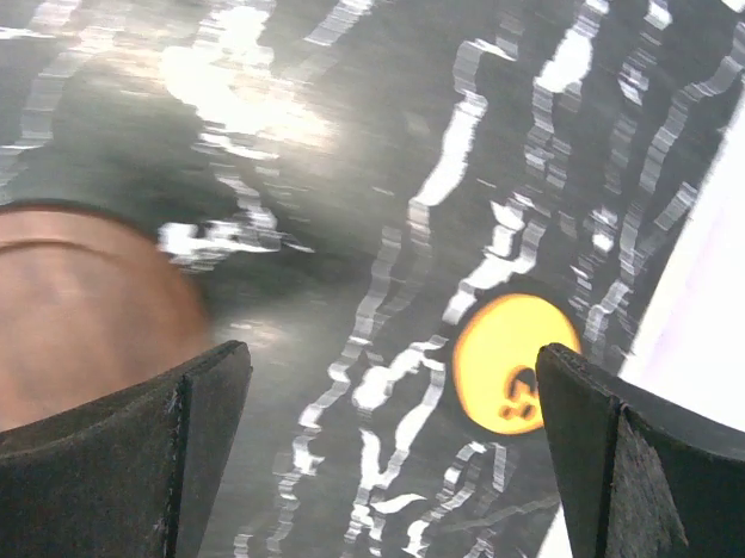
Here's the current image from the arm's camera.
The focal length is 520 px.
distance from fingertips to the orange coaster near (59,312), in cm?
11.0 cm.

